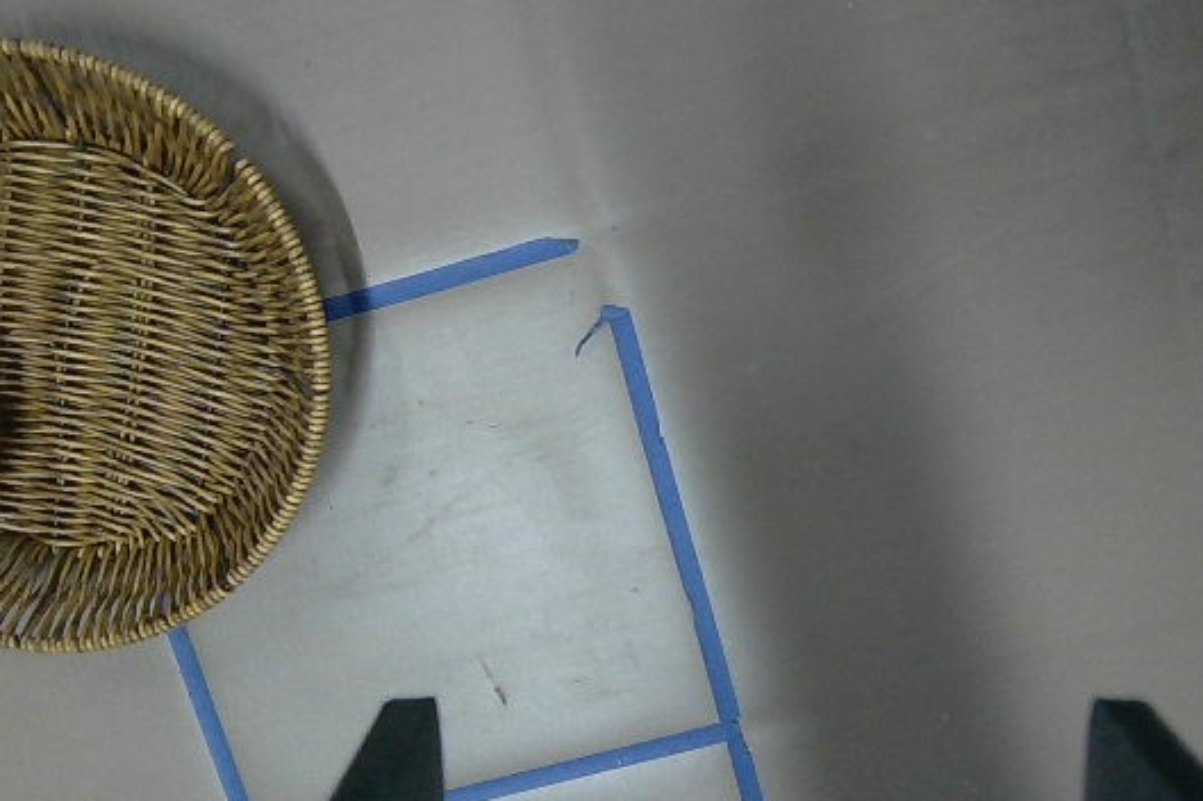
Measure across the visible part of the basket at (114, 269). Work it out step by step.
True span ≈ 22.7 cm
Edge pixels: (125, 71), (125, 642)
Apparent span = 642 - 71 = 571 px
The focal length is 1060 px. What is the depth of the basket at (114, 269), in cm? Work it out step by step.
Distance from the camera = focal length * true span / apparent span = 1060 * 22.7 / 571 = 42.1 cm
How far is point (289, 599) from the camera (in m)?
0.48
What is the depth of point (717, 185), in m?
0.44
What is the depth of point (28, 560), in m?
0.46
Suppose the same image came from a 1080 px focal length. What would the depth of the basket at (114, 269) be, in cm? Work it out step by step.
Distance from the camera = focal length * true span / apparent span = 1080 * 22.7 / 571 = 42.9 cm
